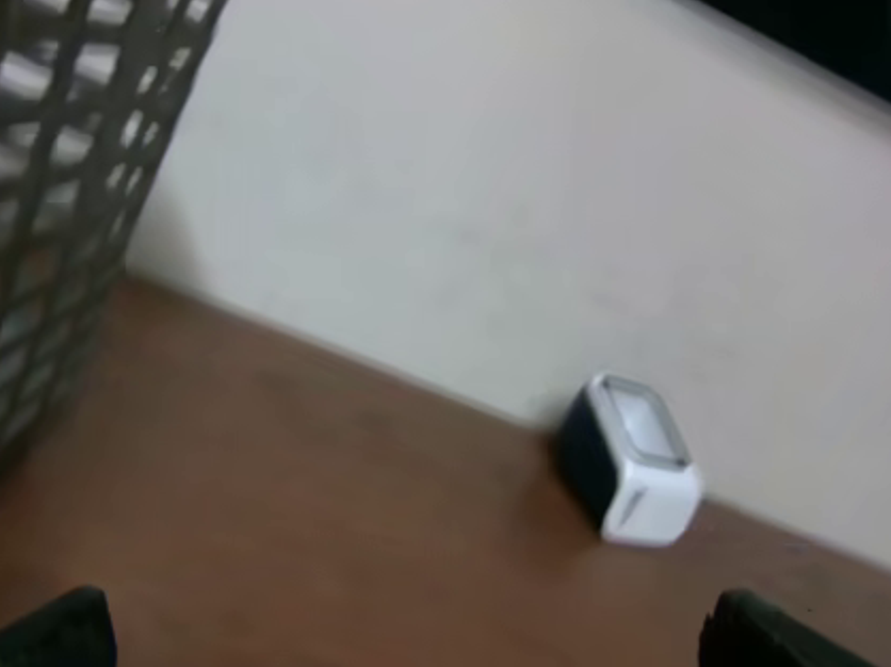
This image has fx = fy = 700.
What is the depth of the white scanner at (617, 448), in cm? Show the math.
Real size ≈ 14.3 cm
Edges: (585, 384), (665, 544)
Size in the image = √((665 - 585)² + (544 - 384)²) = 179 px
Distance = focal length × real size / size in the image = 700 × 14.3 / 179 = 55.9 cm
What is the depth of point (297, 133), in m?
0.556
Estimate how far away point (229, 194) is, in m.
0.578
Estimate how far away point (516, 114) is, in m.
0.549
